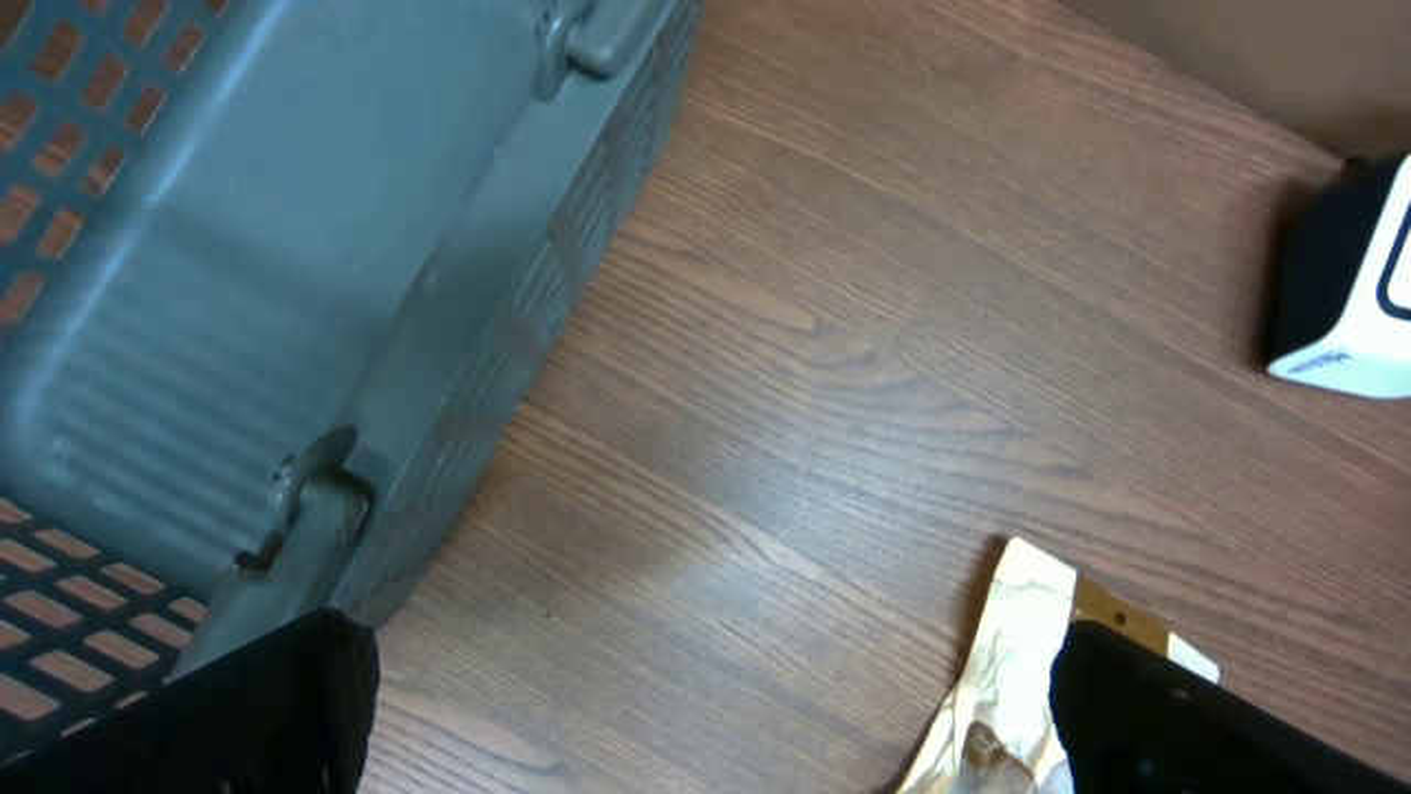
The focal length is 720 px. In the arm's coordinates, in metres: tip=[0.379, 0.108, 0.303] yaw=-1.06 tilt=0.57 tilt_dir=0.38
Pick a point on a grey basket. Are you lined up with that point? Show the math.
Grey basket: pixel (320, 179)
Spot straight below the gripper: (661, 517)
Offset right in the image ≈ -0.195 m
Offset up in the image ≈ 0.187 m
Image right, in the arm's axes = (cos(yaw), sin(yaw)) = (cos(-1.06), sin(-1.06)) = (0.489, -0.872)
Image up, in the arm's axes = (-sin(yaw), cos(yaw)) = (0.872, 0.489)
Move = offset right × image right + offset up × image up = -0.195 × (0.489, -0.872) + 0.187 × (0.872, 0.489) = (0.068, 0.261) m
New position = tip + move = (0.379, 0.108) + (0.068, 0.261) = (0.447, 0.369) m
Distance to move = √(0.068² + 0.261²) = 0.270 m
Lined up (within 0.02 m)? 0.270 ≥ 0.02, so no
